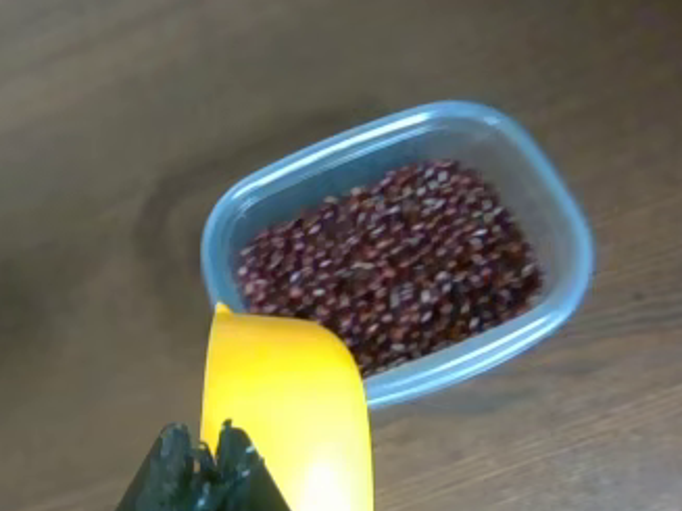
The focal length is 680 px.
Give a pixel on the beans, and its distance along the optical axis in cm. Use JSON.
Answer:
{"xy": [395, 257], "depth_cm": 33.8}

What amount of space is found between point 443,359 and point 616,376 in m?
0.118

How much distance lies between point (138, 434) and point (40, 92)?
9.40 inches

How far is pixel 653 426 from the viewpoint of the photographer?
35.5 centimetres

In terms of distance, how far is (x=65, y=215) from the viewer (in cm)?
39.5

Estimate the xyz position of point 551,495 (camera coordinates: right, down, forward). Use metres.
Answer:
(0.094, 0.110, 0.344)

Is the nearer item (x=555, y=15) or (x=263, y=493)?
(x=263, y=493)

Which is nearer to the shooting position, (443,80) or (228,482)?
(228,482)

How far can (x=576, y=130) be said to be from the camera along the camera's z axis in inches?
16.15

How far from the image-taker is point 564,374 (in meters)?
0.363

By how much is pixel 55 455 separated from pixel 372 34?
0.315m

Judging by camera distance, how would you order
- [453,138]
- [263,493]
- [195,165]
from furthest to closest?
[195,165] → [453,138] → [263,493]

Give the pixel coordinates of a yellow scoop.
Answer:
[284, 411]

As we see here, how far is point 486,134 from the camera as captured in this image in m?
0.333

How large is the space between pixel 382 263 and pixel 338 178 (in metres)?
0.048

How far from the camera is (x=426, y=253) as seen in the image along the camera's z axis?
34.1 centimetres

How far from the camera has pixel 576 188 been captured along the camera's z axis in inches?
15.65

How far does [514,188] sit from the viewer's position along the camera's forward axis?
33.9 cm

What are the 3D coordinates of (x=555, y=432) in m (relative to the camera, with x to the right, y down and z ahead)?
(0.099, 0.084, 0.354)

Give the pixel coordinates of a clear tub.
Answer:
(238,224)
